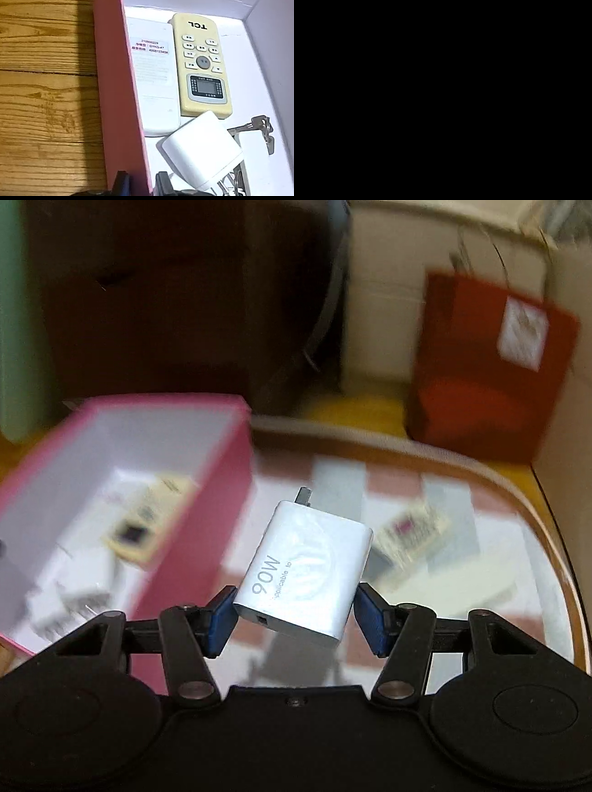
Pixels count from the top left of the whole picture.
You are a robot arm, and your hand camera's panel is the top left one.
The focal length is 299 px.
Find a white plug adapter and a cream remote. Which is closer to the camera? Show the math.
White plug adapter: at (202, 154), depth ≈ 23.8 cm
Cream remote: at (202, 64), depth ≈ 29.1 cm
Comparison: 23.8 < 29.1
Answer: white plug adapter
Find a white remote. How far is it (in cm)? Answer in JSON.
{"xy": [154, 74], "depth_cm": 27.3}
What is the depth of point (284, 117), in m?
0.302
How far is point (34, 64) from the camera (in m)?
0.274
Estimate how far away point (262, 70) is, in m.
0.334
